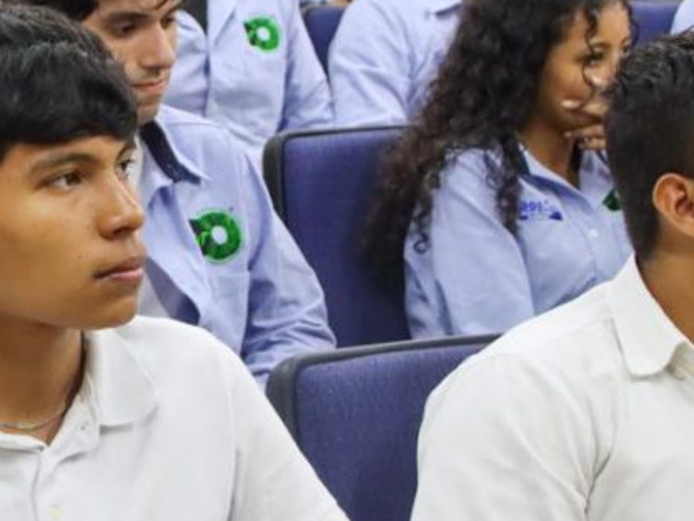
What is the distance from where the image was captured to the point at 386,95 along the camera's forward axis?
3411mm

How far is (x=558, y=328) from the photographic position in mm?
1694

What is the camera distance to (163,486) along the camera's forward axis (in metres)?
1.52

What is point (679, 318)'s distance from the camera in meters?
1.74

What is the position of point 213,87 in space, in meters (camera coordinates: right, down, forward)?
(-0.22, -0.28, 3.21)

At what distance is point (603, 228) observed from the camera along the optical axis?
2.55m

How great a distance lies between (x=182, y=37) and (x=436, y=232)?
90cm

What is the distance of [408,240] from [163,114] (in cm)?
35

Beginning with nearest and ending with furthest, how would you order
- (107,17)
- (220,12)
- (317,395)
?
(317,395)
(107,17)
(220,12)

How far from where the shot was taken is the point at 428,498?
160 centimetres

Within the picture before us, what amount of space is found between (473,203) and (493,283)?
104 mm

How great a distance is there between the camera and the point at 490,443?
160 cm

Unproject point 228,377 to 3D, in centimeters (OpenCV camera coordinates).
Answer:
(-9, 9, 158)

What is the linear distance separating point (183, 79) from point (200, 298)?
3.34ft

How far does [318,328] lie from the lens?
2.34 m

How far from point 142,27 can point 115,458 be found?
2.89 feet

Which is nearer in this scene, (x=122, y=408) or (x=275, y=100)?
(x=122, y=408)

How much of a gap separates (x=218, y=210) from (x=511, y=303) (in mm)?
384

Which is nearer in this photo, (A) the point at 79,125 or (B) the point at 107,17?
(A) the point at 79,125

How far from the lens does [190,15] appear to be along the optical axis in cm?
324

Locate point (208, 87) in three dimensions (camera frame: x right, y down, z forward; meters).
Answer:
(-0.22, -0.28, 3.21)

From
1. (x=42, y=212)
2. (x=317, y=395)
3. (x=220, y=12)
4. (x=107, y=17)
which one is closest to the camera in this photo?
(x=42, y=212)
